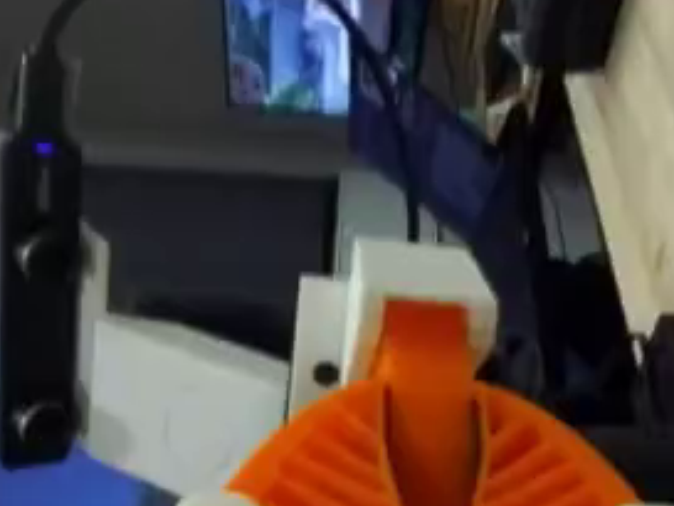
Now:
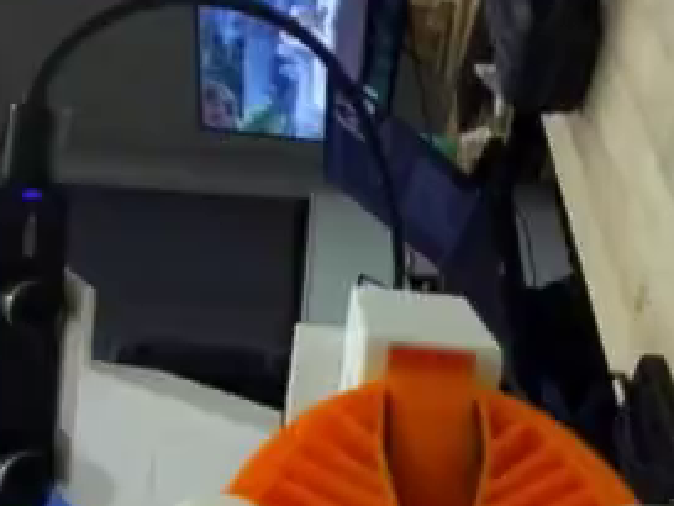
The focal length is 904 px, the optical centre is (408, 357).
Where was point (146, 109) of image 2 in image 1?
[177, 90]
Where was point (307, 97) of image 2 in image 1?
[333, 70]
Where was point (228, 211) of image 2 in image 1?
[258, 190]
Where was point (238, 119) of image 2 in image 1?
[265, 95]
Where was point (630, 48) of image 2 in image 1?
[650, 4]
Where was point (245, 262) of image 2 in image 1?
[276, 242]
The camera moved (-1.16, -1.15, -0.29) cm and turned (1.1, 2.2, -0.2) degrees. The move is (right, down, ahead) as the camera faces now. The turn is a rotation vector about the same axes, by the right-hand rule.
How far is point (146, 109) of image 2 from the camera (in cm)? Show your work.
In image 1: (177, 90)
Lens distortion: small
Without the rotation = (177, 90) rotated by (-1.1, -2.2, 0.2) degrees = (142, 105)
Disparity in x = 142 − 146 = -4 px, too small to triangulate
Estimated depth ≈ 250.4 cm
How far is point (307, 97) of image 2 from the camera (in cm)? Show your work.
In image 1: (333, 70)
Lens distortion: small
Without the rotation = (333, 70) rotated by (-1.1, -2.2, 0.2) degrees = (299, 88)
Disparity in y = 88 − 97 = -9 px, too small to triangulate
Estimated depth ≈ 141.3 cm
